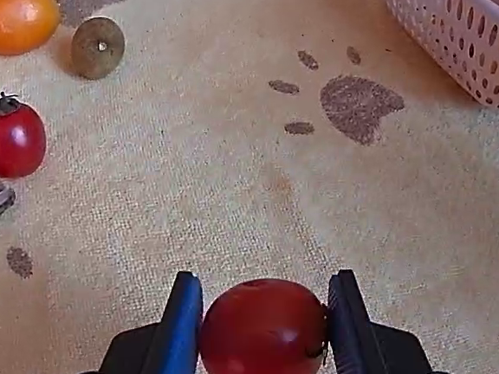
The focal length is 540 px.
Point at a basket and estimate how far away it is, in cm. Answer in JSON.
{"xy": [495, 13], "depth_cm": 20.6}
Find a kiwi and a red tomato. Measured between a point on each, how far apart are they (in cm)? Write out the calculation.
Kiwi: pixel (97, 48), depth ≈ 22.8 cm
Red tomato: pixel (263, 338), depth ≈ 10.6 cm
Offset in the image plane ≈ 11.3 cm
Depth offset = 22.8 - 10.6 = 12.2 cm
Straight-line distance = √(offset in the image plane² + depth offset²) = √(11.3² + 12.2²) = 16.6 cm
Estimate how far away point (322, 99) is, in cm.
25.8
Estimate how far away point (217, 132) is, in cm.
23.4
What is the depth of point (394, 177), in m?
0.235
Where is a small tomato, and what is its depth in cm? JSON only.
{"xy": [12, 140], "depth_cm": 18.7}
